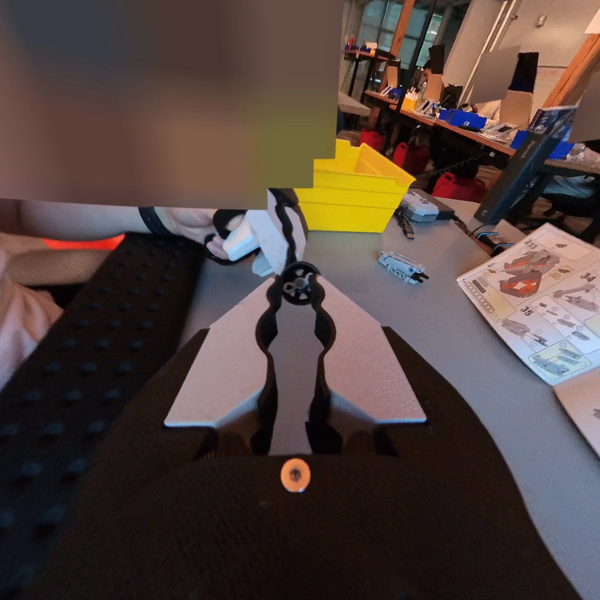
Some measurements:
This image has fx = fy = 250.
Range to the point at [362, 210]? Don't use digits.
four hundred twenty-one millimetres
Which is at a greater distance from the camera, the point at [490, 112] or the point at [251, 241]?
the point at [490, 112]
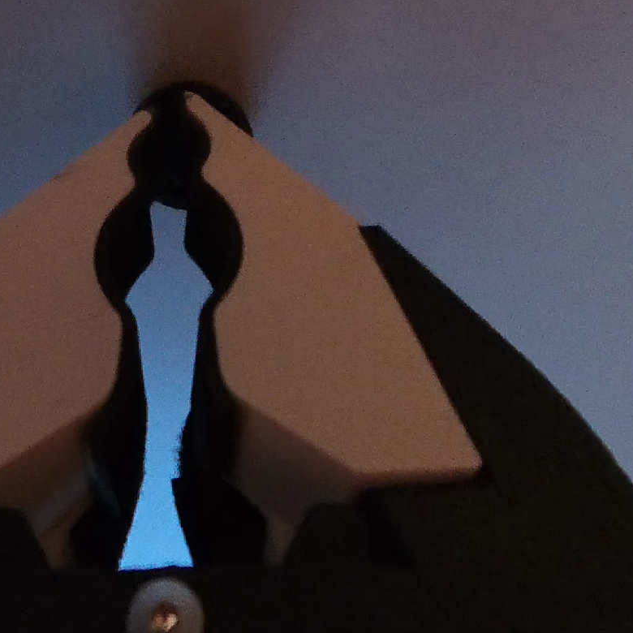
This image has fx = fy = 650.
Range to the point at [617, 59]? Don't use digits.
one hundred eighty-five millimetres
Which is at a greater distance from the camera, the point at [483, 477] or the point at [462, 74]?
the point at [462, 74]
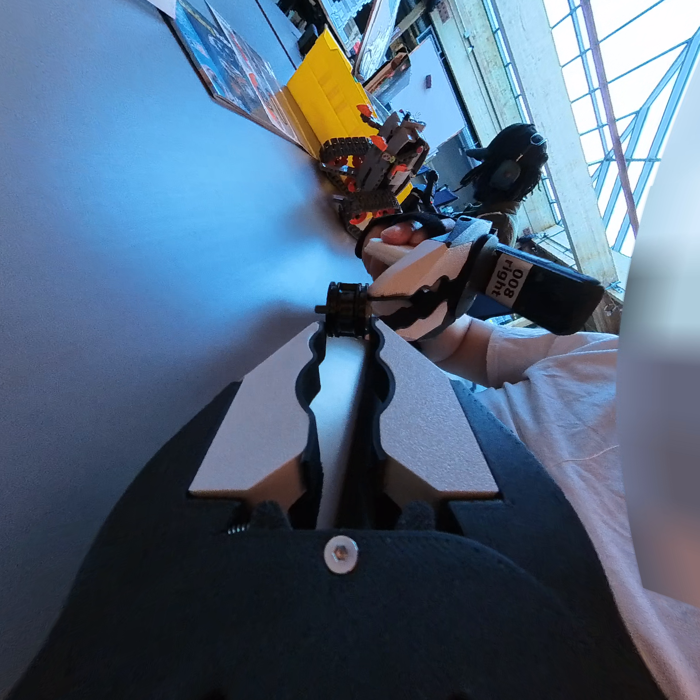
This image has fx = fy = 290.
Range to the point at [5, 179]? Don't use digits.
one hundred ten millimetres
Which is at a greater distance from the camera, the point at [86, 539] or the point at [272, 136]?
the point at [272, 136]
